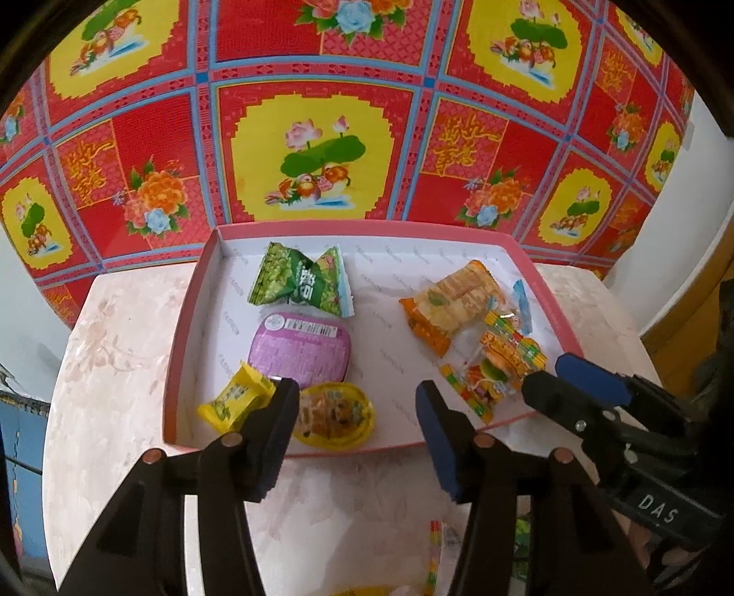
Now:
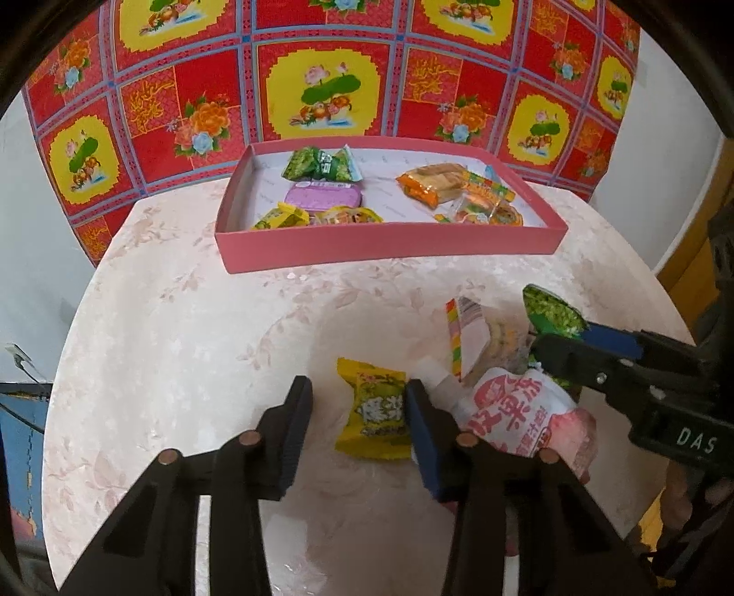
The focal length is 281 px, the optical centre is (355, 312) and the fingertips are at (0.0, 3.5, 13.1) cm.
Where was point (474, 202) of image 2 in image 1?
[493, 364]
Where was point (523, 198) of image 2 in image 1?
[548, 318]
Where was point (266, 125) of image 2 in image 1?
[234, 203]
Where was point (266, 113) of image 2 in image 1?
[234, 188]
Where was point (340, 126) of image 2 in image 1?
[333, 206]
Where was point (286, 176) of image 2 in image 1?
[254, 298]
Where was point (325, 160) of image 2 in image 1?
[306, 281]
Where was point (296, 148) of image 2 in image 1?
[272, 238]
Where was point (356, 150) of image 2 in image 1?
[353, 237]
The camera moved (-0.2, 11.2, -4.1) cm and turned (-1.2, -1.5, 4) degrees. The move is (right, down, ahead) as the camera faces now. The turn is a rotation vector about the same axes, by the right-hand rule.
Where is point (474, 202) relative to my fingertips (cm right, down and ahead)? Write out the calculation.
Match in image 1: (493, 364)
Lens distortion: too large to triangulate
Depth ≈ 20.0 cm
Right of the camera ≈ 9.6 cm
Down from the camera ≈ -8.9 cm
From the fingertips = (right, down, depth) - fingertips = (9.6, -8.9, 20.0) - (0.0, 3.5, 13.1) = (9.6, -12.4, 6.9) cm
If I closed now, would that point be between the fingertips? no
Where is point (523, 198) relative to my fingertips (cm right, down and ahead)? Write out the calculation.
Match in image 1: (548, 318)
Lens distortion: too large to triangulate
Depth ≈ 24.1 cm
Right of the camera ≈ 17.8 cm
Down from the camera ≈ -12.1 cm
From the fingertips = (right, down, depth) - fingertips = (17.8, -12.1, 24.1) - (0.0, 3.5, 13.1) = (17.8, -15.6, 11.0) cm
If I closed now, would that point be between the fingertips? no
